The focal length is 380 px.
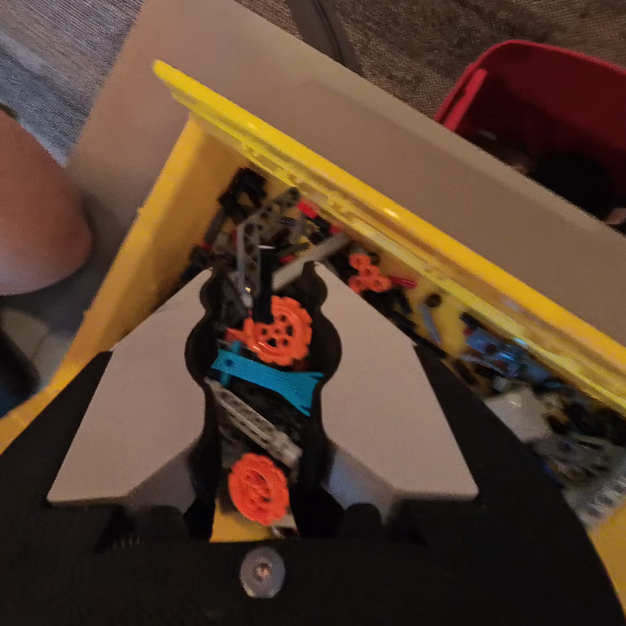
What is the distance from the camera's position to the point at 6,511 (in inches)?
2.20

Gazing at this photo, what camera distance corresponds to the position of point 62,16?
1.051 metres

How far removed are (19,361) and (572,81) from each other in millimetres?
805

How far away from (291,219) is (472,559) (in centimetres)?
20.4

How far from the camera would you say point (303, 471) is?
0.741 feet

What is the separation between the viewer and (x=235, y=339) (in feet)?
0.755

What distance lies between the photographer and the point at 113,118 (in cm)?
26.5

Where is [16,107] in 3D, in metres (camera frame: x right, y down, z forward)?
(-0.958, -0.662, 1.110)

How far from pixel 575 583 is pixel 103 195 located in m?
0.316

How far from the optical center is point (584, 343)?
0.119 meters

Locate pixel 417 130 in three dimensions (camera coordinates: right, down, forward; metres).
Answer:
(0.055, -0.101, 0.218)

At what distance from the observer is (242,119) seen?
0.137m

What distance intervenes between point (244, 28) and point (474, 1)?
84.1 cm

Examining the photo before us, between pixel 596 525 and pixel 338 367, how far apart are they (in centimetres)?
18.7

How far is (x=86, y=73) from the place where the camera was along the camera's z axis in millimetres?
1048

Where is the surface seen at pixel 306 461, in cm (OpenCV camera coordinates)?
(-0.6, 8.5, 22.3)

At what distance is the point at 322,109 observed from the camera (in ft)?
0.748
